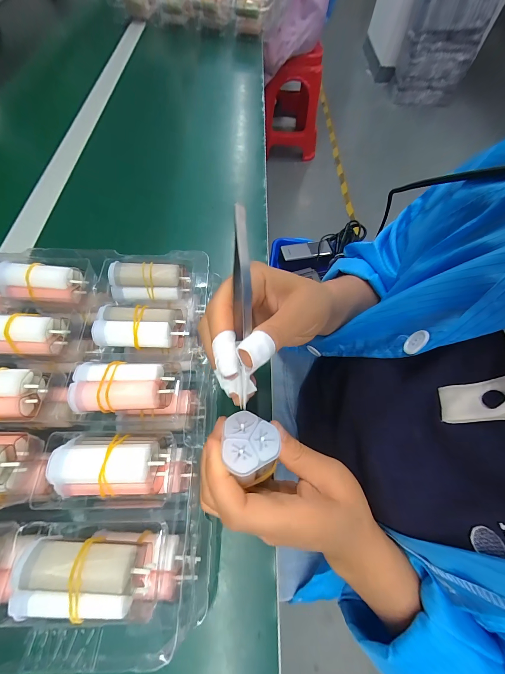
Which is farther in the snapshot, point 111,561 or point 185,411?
point 185,411

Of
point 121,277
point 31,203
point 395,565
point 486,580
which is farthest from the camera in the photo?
point 31,203

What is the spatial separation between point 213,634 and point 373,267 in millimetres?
336

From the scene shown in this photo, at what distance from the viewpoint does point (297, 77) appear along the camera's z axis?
4.897 ft

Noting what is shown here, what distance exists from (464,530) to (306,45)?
7.265ft

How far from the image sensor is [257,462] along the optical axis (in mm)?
156

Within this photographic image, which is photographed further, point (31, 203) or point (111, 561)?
point (31, 203)

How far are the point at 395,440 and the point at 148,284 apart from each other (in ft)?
0.790

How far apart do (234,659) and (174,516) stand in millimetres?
96

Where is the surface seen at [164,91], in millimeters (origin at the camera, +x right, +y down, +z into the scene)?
(-293, -816, 904)

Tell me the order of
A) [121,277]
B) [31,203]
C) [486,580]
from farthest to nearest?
1. [31,203]
2. [121,277]
3. [486,580]

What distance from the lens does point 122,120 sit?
103.5 centimetres

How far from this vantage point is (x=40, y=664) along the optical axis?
0.133 m

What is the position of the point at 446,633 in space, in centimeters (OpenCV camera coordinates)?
(12.2, 18.7, 17.1)

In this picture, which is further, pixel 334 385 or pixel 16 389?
pixel 334 385

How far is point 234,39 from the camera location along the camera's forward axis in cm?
67.3

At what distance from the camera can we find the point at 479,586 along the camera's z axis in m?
0.148

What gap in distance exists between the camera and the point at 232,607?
193mm

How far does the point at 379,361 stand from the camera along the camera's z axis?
0.227m

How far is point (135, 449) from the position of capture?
7.02 inches

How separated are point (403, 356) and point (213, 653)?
0.795 ft

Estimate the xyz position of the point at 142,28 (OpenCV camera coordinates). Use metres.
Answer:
(-0.299, -0.833, 0.735)

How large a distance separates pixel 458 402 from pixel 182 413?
0.200 metres
